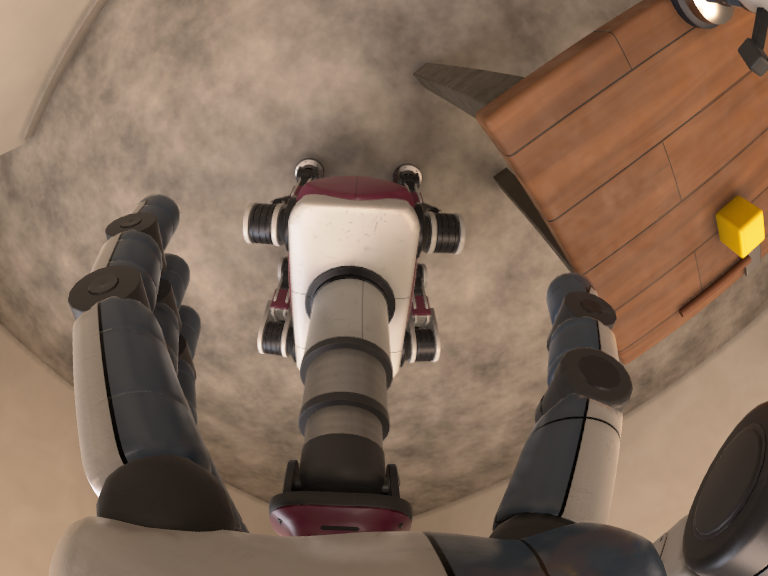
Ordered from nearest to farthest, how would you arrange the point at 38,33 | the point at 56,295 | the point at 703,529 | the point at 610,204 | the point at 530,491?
the point at 530,491, the point at 703,529, the point at 610,204, the point at 38,33, the point at 56,295

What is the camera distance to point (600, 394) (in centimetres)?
8.2

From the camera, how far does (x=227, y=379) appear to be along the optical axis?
176.3 cm

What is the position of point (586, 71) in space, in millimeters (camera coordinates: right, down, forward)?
(215, -230, 331)

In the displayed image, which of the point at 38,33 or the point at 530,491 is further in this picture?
the point at 38,33

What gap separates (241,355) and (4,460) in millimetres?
1537

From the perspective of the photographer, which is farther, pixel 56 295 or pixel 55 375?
pixel 55 375

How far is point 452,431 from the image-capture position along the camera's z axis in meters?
2.047

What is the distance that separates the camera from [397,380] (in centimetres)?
179.0

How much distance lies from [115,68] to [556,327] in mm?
1492

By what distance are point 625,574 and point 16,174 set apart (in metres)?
2.009

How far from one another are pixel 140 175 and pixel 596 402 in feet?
4.964

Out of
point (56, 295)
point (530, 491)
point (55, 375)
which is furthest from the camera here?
point (55, 375)

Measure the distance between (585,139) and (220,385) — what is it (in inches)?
73.65

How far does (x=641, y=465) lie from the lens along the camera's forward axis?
1.822m

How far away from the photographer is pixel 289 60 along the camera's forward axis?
3.360 feet

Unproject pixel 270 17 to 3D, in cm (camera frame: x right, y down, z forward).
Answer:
(-34.0, -81.1, 94.2)

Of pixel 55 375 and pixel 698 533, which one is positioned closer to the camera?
pixel 698 533

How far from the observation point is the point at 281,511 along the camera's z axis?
39.1cm

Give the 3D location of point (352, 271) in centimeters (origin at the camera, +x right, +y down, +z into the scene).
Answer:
(-6.4, -3.4, 79.1)

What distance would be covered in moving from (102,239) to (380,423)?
1437 mm

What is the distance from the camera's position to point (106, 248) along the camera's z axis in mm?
81

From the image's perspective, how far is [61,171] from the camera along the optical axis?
3.716ft
